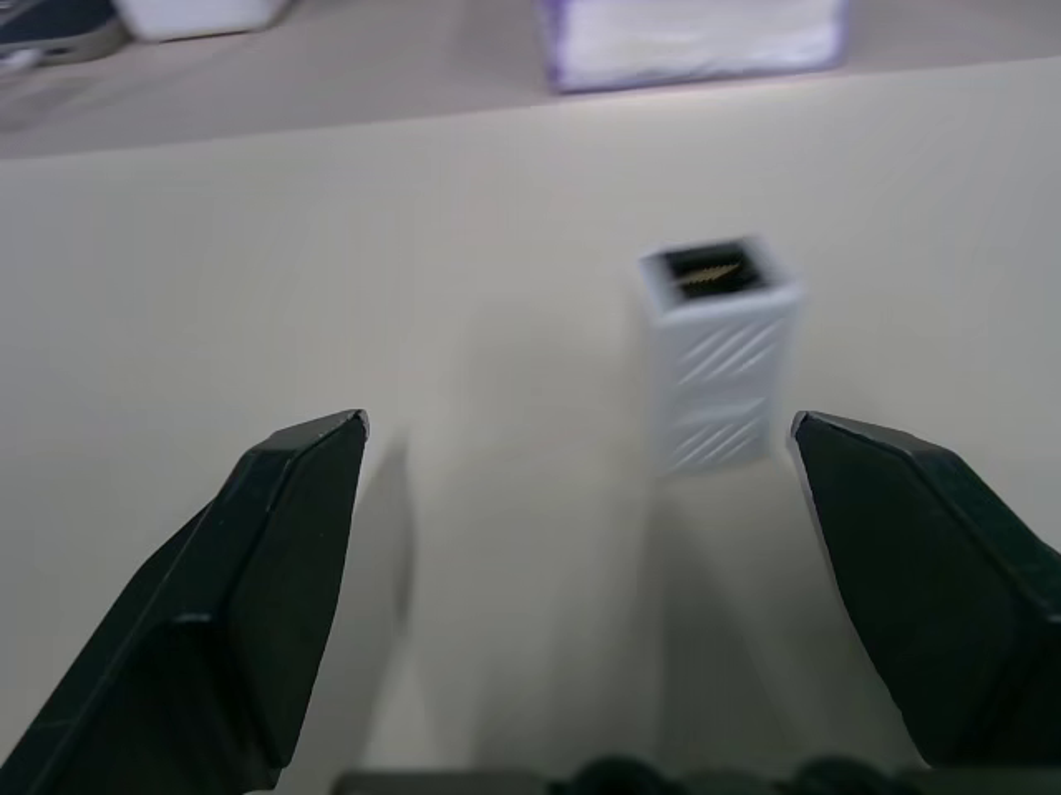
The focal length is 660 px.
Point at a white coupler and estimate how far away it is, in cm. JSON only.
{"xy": [718, 355], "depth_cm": 9.9}
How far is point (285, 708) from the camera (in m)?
0.068
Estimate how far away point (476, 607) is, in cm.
9.9
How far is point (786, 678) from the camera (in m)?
0.086
